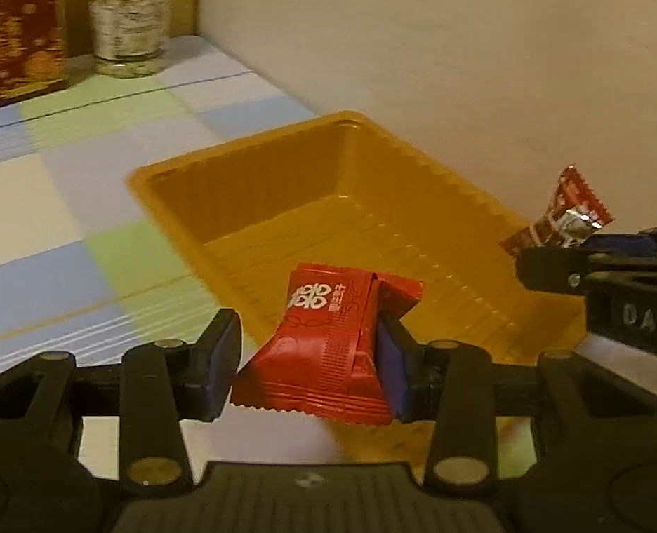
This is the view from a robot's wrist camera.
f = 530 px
- What's the camera's distance to the point at column 32, row 322, in inches?
= 12.0
- Between the red tin at column 17, row 28 and the red snack packet at column 323, row 354, which is at greater depth?
= red tin
- Is the orange plastic tray at column 253, row 179 less than 8.9 inches away from where the picture was taken? (Y/N)
= N
